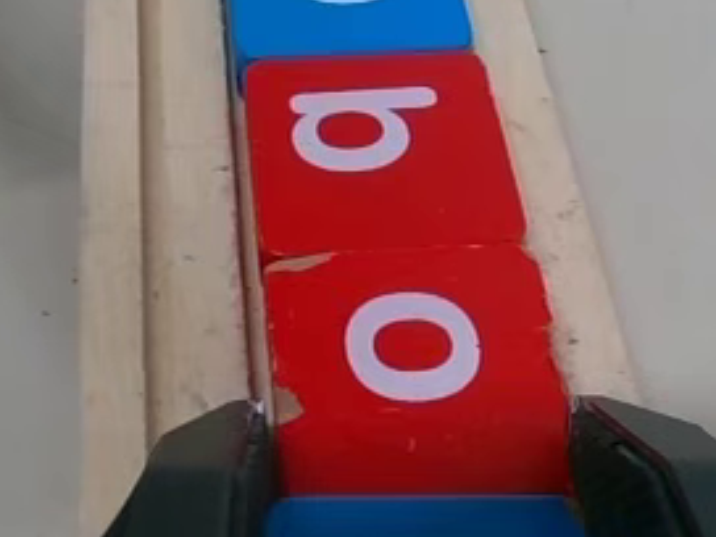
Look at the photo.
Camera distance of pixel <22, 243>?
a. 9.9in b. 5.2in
b.
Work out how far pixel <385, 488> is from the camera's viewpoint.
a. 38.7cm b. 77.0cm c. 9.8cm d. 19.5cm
c.
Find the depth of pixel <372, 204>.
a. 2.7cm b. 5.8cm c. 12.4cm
c.
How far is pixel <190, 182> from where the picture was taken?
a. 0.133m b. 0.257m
a.
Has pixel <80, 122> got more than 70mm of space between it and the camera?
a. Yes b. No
a.
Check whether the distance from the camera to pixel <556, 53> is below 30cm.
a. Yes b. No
a.
